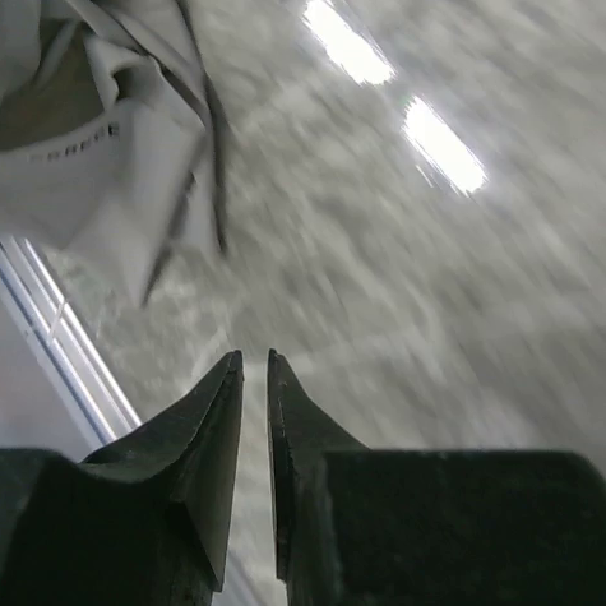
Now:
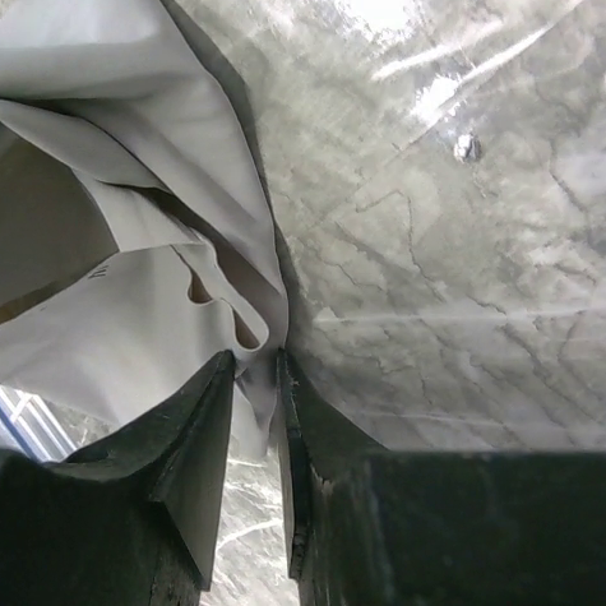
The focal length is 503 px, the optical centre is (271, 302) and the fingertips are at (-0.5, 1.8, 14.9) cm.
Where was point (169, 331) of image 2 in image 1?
[145, 190]
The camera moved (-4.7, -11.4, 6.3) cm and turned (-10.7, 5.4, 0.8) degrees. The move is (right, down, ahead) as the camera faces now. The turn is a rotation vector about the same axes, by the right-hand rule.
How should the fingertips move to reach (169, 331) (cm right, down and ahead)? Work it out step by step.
Match in image 1: (145, 190)
Lens distortion: small
Corrected for the turn = (145, 190) rotated by (10.7, -5.4, -0.8) degrees = (81, 83)
Disparity in y = 83 − 331 = -248 px
Pixels from centre = 83 − 302 = -219 px
Depth = (focal length × move down − pixels from centre × move ahead) ÷ disparity = (503 × (-11.4) − (-219) × 6.3) ÷ (-248) = (-5734.2 − (-1379.7)) ÷ (-248) = -4354.5 ÷ (-248) = 17.6 cm
Right of the camera = (x − centre x) × depth ÷ focal length = (169 − 271) × 17.6 ÷ 503 = -3.6 cm
Down from the camera = (y − centre y) × depth ÷ focal length = (331 − 302) × 17.6 ÷ 503 = 1.0 cm
From the fingertips = (right, down, depth) − fingertips = (-3.6, 1.0, 17.6) − (-0.5, 1.8, 14.9) = (-3.1, -0.8, 2.7) cm
Between the fingers? no
